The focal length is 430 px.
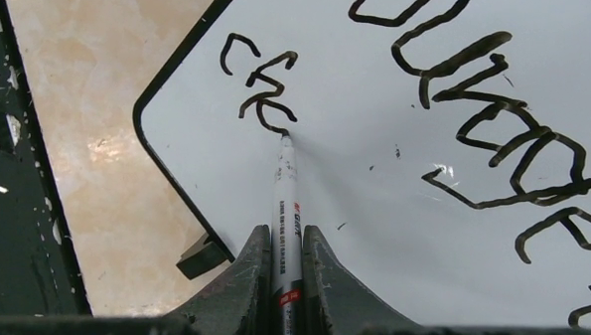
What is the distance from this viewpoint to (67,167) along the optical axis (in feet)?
0.849

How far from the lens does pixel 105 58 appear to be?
0.855ft

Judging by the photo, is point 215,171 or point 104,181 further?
point 104,181

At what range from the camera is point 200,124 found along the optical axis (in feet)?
0.701

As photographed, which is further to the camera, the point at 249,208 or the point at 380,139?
the point at 249,208

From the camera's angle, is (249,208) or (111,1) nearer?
(249,208)

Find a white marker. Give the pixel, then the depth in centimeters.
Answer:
(285,192), 15.2 centimeters

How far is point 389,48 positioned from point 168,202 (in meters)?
0.176

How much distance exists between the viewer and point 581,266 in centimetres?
14.3

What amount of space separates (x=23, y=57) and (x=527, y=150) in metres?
0.269

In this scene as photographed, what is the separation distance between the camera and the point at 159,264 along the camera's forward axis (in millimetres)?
268

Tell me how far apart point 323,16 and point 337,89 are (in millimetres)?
27

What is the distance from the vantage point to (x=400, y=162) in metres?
0.163

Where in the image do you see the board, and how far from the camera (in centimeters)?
(438,192), 15.9 centimeters

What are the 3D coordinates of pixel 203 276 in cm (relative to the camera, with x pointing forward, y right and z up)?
(27.0, -5.8, -6.9)

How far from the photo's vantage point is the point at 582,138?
12.6 cm

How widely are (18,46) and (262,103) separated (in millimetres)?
169

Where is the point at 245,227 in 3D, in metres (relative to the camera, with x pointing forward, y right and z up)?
(0.229, -0.026, -0.032)

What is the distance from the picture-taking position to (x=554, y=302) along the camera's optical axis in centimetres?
15.4
